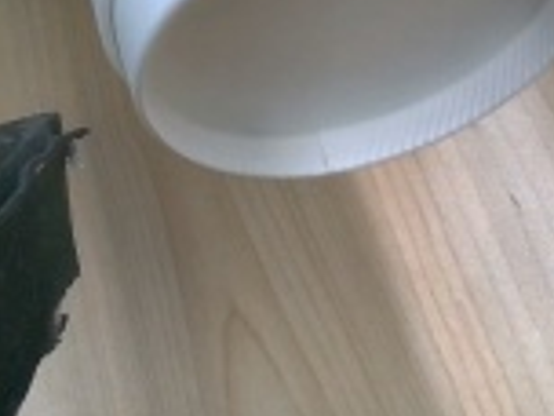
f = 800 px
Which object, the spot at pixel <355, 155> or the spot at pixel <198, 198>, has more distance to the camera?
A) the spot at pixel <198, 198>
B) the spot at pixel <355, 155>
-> A
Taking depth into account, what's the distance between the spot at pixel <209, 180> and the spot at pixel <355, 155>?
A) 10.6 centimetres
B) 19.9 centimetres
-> A
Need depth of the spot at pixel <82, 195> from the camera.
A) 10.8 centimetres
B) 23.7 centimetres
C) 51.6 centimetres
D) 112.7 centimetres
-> B
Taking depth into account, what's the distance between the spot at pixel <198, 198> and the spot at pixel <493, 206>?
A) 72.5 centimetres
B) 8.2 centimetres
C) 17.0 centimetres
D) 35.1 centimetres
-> B
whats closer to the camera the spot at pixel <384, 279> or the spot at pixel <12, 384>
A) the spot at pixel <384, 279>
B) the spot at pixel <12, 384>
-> B
